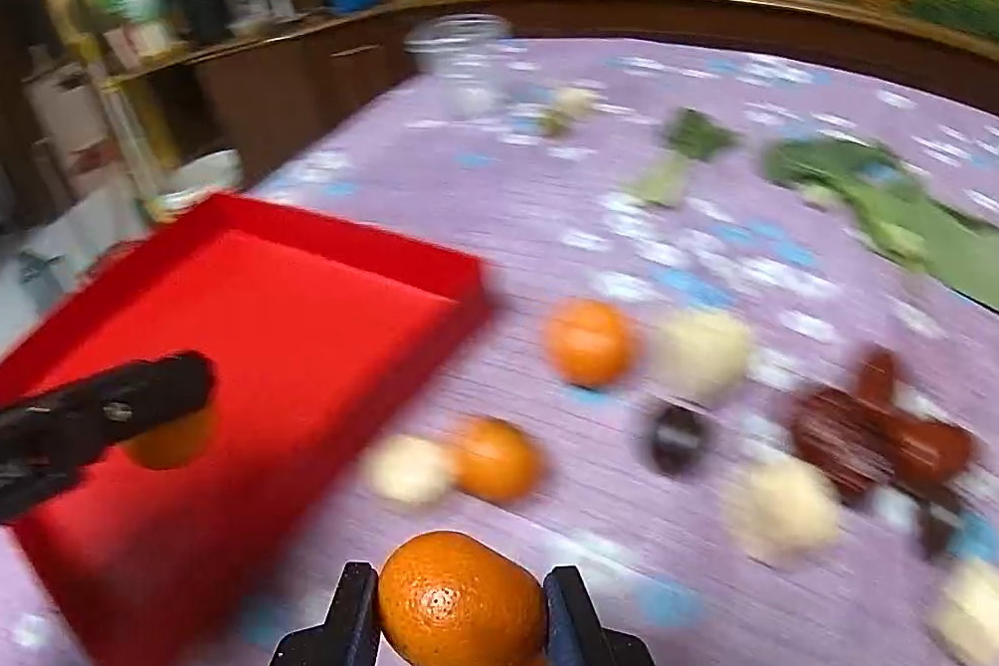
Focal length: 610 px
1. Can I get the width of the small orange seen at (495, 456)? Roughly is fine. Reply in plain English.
Around 3 centimetres, I'd say.
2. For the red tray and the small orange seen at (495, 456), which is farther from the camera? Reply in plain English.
It would be the red tray.
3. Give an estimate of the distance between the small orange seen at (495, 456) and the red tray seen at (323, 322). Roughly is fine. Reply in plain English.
About 15 centimetres.
